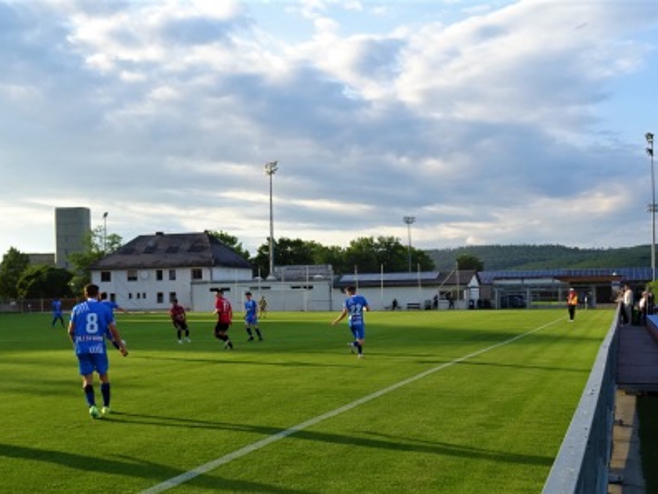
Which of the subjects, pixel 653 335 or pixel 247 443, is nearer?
pixel 247 443

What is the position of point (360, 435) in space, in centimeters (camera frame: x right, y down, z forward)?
(36, 217, 905)

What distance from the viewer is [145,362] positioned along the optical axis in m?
19.4

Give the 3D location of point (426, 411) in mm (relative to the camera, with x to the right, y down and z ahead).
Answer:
(1321, 2227, 10559)

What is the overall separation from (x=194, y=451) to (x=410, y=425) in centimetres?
273

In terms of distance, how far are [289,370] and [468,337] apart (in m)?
11.4

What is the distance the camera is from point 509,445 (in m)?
8.37

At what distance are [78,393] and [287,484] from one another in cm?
754

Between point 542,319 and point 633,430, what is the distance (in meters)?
30.9

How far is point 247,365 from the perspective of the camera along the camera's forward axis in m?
17.7

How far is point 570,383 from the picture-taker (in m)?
13.4

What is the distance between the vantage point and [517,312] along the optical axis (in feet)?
174

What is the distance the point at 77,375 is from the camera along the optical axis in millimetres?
16233

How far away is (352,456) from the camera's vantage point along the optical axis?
7.92 metres

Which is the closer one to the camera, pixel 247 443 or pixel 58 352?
pixel 247 443

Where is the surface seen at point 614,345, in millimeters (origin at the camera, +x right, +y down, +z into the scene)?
(4179, 1447, 11368)

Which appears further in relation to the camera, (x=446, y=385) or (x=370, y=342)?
(x=370, y=342)

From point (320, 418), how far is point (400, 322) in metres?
30.3

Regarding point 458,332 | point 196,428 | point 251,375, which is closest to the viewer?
point 196,428

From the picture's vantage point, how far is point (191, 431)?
951 cm

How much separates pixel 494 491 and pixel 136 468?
341 cm

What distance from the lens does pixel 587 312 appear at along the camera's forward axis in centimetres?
5480

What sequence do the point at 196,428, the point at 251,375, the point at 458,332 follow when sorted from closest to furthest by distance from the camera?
the point at 196,428 < the point at 251,375 < the point at 458,332
